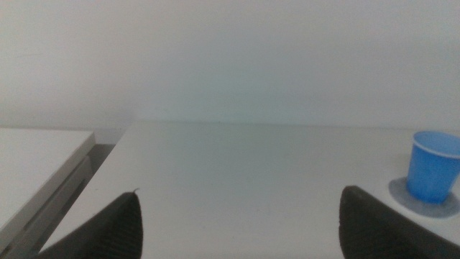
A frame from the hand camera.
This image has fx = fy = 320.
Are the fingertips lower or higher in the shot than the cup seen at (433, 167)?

lower

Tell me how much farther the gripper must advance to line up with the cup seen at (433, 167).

about 25 cm

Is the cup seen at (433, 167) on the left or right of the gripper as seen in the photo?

right

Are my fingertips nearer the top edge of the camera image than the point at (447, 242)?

yes

